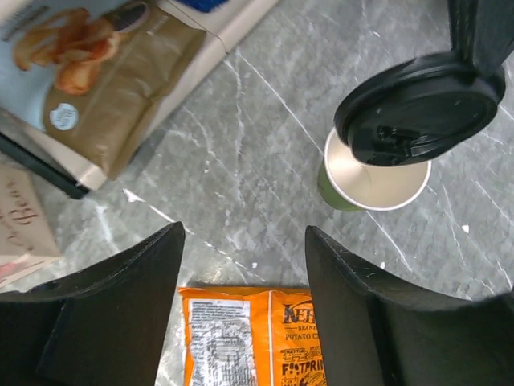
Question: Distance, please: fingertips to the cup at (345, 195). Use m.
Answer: Approximately 0.132 m.

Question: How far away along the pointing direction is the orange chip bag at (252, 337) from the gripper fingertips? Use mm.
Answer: 8 mm.

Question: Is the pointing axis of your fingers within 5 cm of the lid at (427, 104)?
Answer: No

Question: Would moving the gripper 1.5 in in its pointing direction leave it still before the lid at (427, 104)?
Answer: Yes

